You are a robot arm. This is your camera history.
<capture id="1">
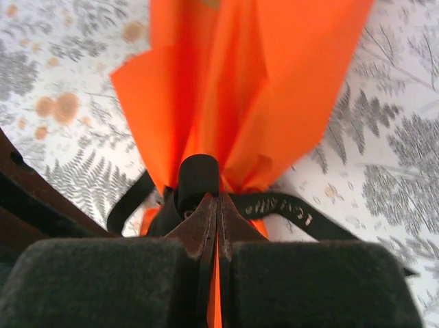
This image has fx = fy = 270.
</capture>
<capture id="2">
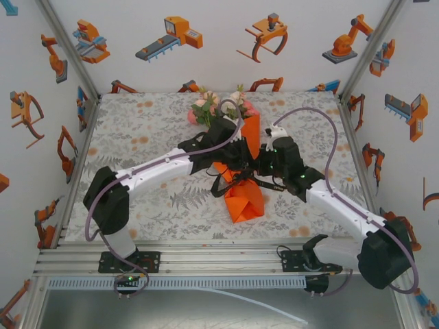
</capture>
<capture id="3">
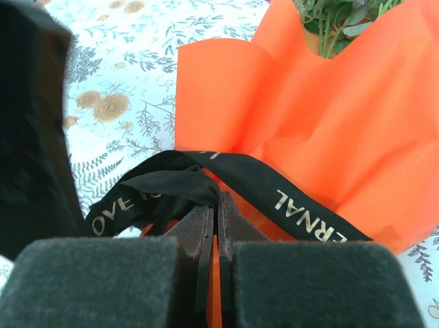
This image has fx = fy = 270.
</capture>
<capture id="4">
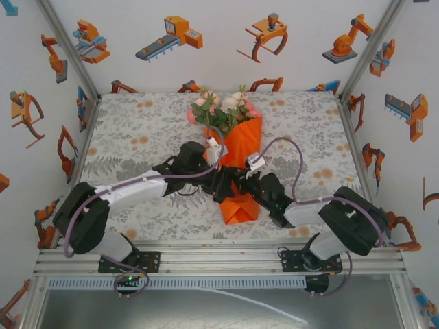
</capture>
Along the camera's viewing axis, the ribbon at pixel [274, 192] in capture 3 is 15.8 cm out.
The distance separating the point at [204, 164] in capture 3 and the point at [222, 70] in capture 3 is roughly 9.3 cm.
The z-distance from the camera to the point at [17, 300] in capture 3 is 3.0 cm.
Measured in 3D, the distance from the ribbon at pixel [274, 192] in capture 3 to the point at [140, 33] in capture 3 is 35.8 cm.
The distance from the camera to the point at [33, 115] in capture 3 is 10.0 cm.
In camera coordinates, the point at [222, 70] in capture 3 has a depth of 21.6 cm.
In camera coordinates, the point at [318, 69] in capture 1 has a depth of 20.7 cm.
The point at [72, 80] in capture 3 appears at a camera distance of 37.5 cm.
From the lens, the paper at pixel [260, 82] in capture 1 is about 20.1 cm away.
